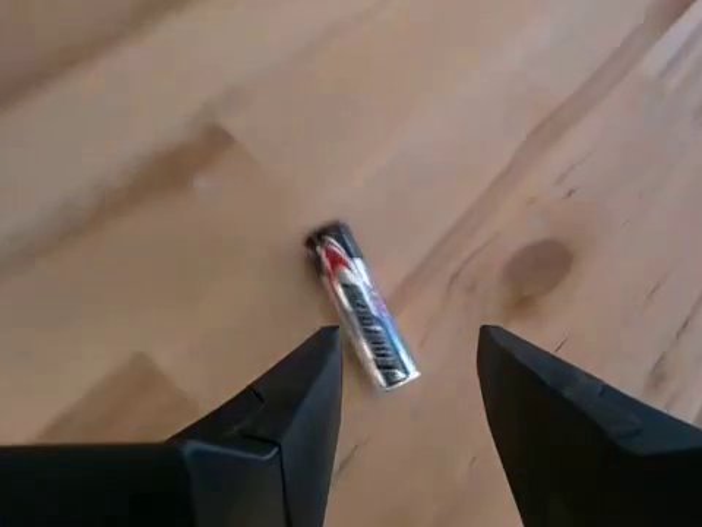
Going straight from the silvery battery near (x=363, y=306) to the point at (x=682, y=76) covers 0.173 meters.
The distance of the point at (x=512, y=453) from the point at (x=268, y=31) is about 0.159 meters.
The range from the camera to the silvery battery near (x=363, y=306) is 0.133 meters.
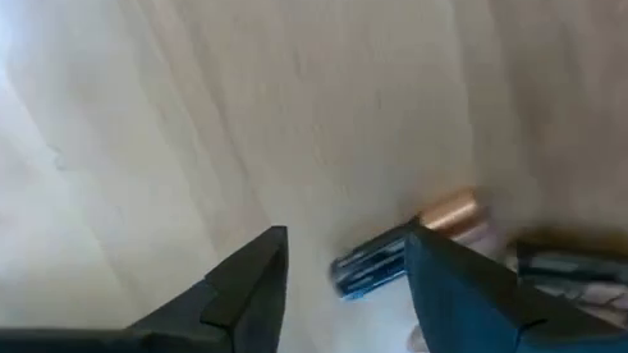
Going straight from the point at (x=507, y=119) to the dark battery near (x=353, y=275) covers 0.064 meters.
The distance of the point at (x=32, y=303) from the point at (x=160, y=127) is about 0.113 meters.
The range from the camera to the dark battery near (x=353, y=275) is 0.130 meters.
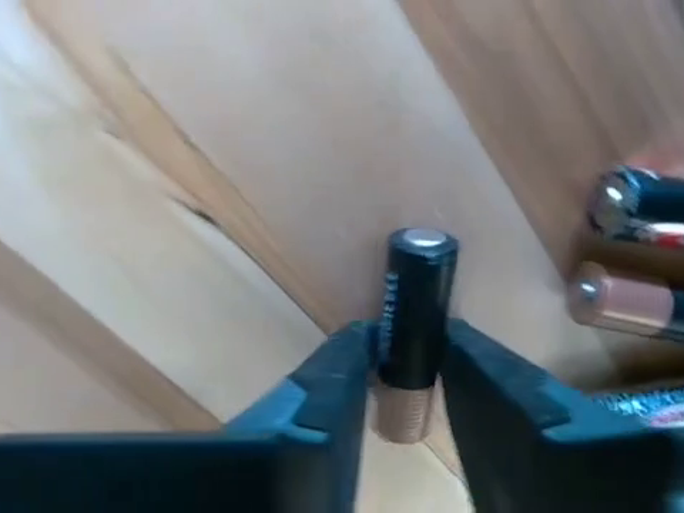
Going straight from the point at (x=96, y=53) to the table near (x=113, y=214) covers 0.030 meters.
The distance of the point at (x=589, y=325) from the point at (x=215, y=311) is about 0.085 meters.
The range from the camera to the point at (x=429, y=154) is 0.090 meters.
